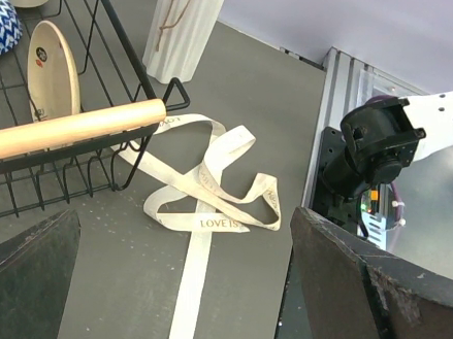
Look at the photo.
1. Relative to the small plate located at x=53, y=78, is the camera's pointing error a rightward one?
yes
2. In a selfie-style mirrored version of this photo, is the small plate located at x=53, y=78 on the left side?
no
